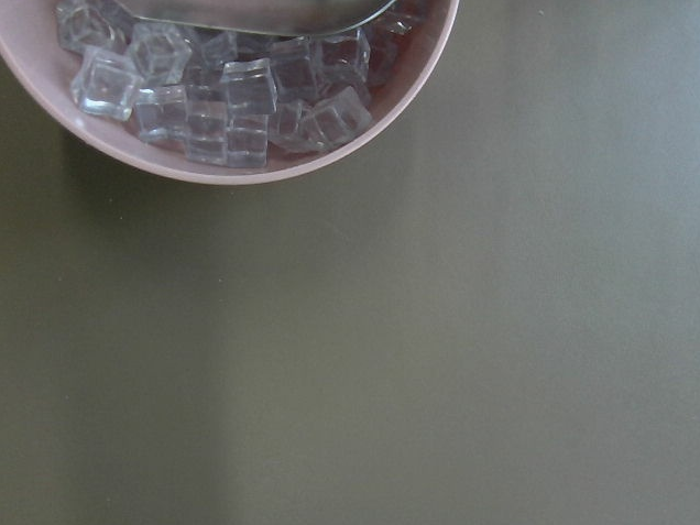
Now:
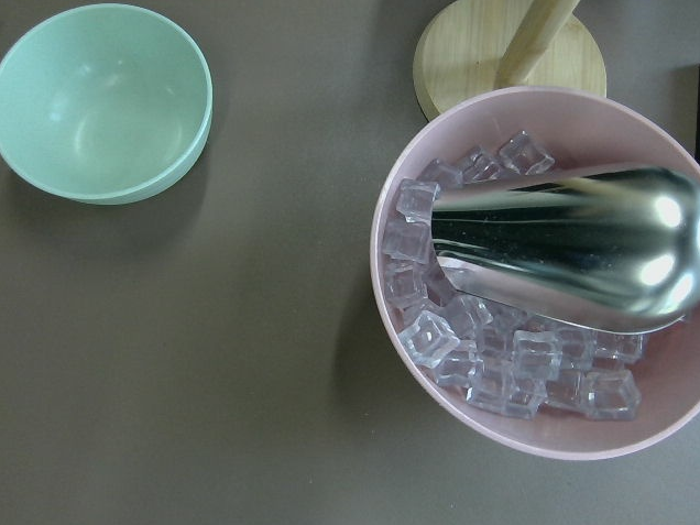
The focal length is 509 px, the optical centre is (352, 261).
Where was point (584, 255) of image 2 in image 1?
out of view
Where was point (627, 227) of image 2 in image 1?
out of view
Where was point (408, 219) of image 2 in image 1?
out of view
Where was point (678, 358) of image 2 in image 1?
[413, 63]
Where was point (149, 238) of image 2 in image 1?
out of view
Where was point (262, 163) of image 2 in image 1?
out of view
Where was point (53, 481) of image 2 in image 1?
out of view
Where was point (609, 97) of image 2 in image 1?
out of view
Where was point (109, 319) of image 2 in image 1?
out of view
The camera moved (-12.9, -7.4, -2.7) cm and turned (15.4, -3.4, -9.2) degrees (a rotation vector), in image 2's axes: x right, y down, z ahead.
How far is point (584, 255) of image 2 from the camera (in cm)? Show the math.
In image 1: out of view, so can't triangulate
Estimated depth ≈ 25.4 cm
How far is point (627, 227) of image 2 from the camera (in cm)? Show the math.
In image 1: out of view, so can't triangulate
Estimated depth ≈ 25.4 cm
